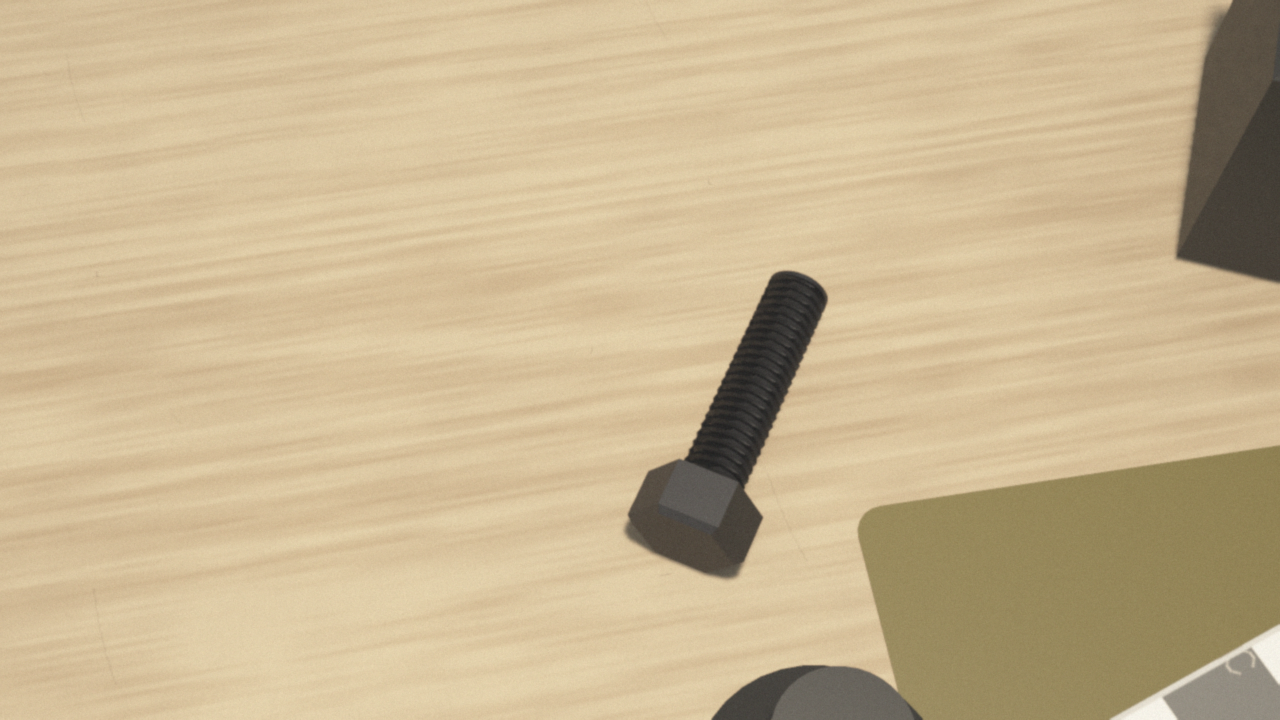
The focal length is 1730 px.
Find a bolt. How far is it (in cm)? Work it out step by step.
Location: (731, 437)
Endpoints: (675, 560), (802, 274)
Size in pixels = sqrt((802 - 675)^2 + (560 - 274)^2) = 313 px
Real size: about 9.7 cm
Depth = focal length * real size / size in pixels = 1730 * 9.7 / 313 = 53.6 cm
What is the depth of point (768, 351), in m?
0.512
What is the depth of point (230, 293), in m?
0.545
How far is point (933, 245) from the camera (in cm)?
56.2
